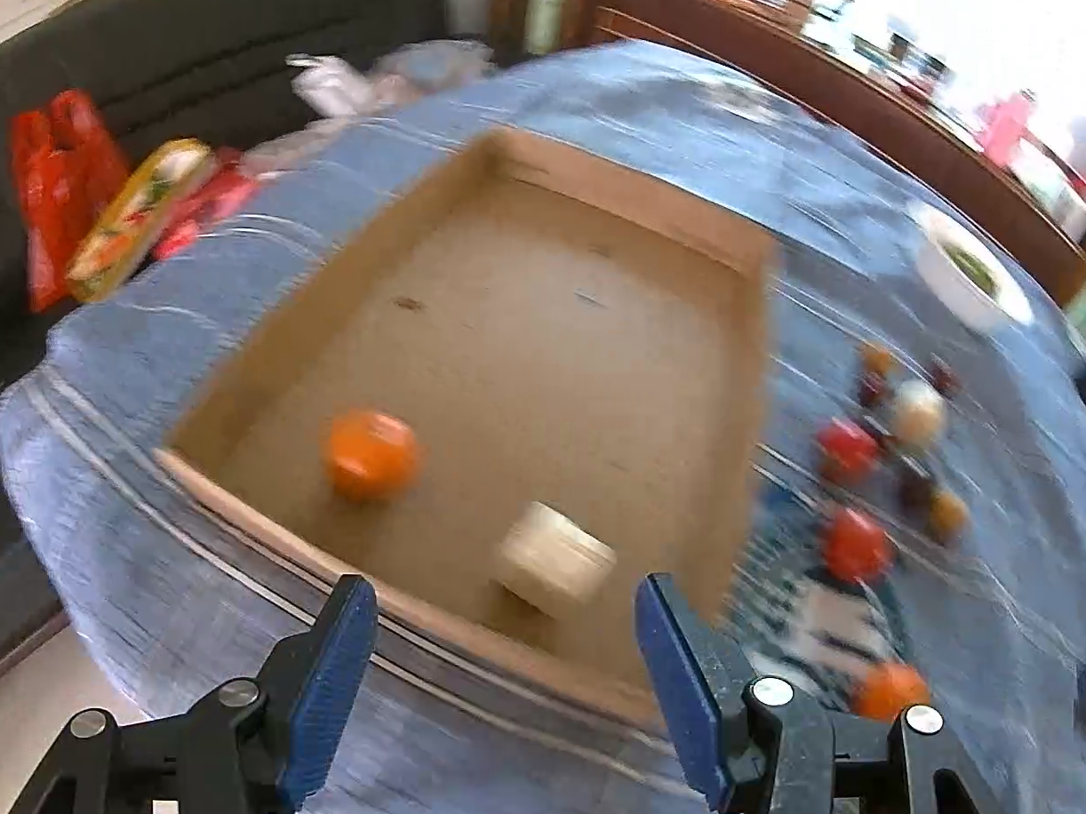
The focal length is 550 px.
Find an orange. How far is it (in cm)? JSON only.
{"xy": [371, 451], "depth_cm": 19.0}
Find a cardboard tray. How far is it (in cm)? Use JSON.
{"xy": [554, 311], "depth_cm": 27.9}
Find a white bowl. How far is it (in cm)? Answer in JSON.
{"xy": [948, 279], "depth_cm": 34.2}
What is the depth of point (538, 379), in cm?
25.3
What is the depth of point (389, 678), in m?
0.17
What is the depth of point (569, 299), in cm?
28.7
